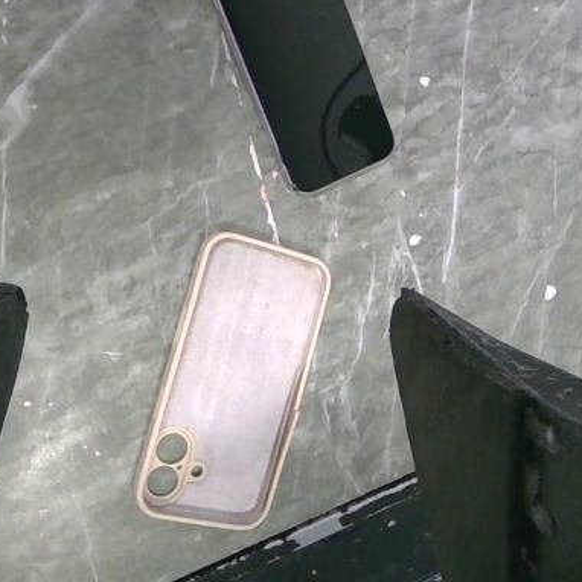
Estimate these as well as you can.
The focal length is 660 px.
the phone case breadth: 3.1 inches
the phone case tip-to-tip length: 6.1 inches
the phone case z distance from camera: 14.1 inches
